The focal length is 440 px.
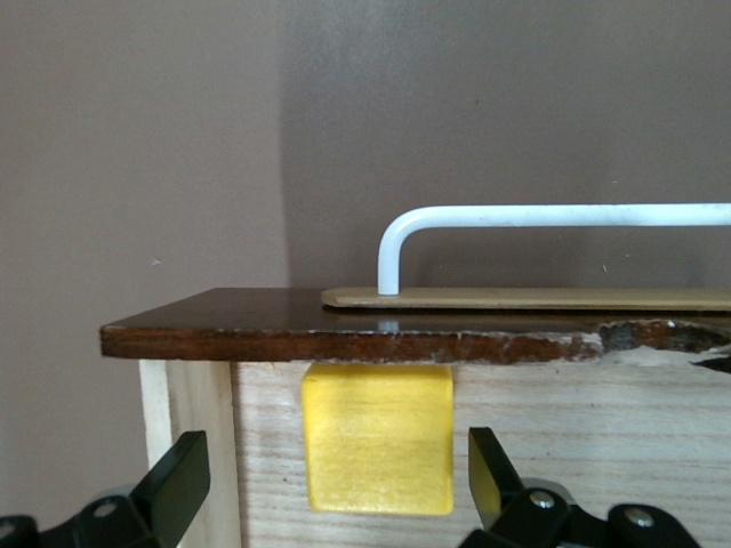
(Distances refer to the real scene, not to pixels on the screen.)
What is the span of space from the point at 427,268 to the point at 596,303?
5.51 inches

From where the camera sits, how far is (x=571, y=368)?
7.25 inches

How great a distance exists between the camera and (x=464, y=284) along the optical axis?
0.28 meters

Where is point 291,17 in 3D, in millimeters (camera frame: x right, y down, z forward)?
(-43, -145, 246)

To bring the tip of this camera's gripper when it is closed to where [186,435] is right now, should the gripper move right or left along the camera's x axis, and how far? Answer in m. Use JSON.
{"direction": "left", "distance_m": 0.048}

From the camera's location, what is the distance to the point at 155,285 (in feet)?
0.97

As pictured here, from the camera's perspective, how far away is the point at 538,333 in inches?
4.53

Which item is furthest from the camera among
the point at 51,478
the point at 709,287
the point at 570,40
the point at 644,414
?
the point at 51,478

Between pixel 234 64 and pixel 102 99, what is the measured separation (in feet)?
0.28

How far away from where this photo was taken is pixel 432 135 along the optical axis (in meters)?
0.26

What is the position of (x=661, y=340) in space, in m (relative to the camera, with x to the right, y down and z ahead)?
(0.082, 0.018, 0.123)

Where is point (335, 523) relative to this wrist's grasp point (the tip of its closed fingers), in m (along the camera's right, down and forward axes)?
(-0.005, 0.059, 0.047)

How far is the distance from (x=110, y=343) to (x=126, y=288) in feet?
0.64

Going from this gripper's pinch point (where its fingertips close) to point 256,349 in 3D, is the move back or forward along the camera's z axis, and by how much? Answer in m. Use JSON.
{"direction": "back", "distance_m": 0.040}

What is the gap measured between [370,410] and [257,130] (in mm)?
189

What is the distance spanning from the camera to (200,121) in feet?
0.87

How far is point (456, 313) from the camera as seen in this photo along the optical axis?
5.53 inches

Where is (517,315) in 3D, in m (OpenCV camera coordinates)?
(0.046, 0.012, 0.135)

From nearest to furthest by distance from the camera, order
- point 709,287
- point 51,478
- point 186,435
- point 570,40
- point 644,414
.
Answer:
point 186,435 → point 644,414 → point 570,40 → point 709,287 → point 51,478

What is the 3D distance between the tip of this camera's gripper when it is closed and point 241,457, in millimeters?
69

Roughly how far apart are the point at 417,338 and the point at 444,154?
16.9 cm

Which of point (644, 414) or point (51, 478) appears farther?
point (51, 478)

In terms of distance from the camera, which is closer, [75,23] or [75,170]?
[75,23]

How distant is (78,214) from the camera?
0.943 ft

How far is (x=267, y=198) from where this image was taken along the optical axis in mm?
274

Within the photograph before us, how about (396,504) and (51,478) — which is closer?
(396,504)

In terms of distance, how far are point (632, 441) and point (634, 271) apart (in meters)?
0.12
